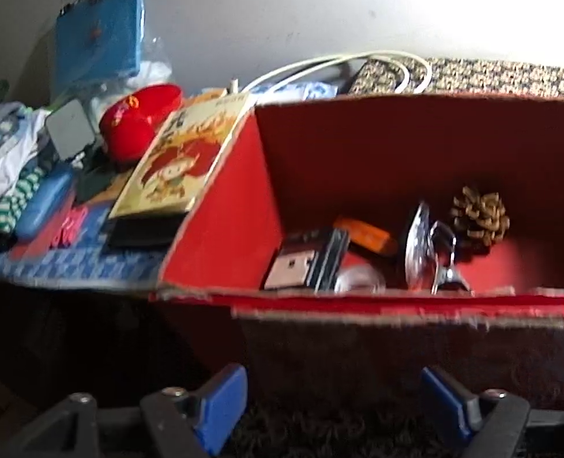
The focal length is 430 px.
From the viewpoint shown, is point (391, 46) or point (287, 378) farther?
point (391, 46)

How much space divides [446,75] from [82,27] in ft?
2.151

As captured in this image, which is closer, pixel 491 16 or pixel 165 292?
pixel 165 292

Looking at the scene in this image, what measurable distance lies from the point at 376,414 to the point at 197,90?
692 mm

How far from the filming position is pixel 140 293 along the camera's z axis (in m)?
0.425

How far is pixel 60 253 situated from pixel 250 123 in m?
0.348

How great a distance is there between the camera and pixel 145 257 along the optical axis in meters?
0.452

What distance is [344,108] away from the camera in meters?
0.310

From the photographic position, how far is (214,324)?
210 millimetres

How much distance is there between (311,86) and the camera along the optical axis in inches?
24.64

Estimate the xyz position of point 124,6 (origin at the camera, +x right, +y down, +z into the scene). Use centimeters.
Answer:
(-28.3, -39.0, 64.3)

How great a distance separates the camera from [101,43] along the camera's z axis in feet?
2.236

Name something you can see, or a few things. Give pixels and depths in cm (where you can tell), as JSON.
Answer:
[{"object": "white cable", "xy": [427, 68]}, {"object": "pine cone", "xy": [480, 220], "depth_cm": 30.2}, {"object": "cartoon-cover book", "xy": [177, 168], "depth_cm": 48.3}, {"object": "red pouch", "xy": [136, 122], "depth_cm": 58.1}, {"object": "blue bag", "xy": [102, 36], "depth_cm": 67.7}, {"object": "blue case", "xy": [44, 205], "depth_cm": 56.0}]

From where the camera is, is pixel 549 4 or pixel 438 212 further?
pixel 549 4

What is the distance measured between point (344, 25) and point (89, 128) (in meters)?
0.415

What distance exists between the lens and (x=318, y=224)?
15.22 inches

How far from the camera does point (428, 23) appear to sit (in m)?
0.571

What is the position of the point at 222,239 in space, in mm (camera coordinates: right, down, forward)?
(-40, 7, 287)
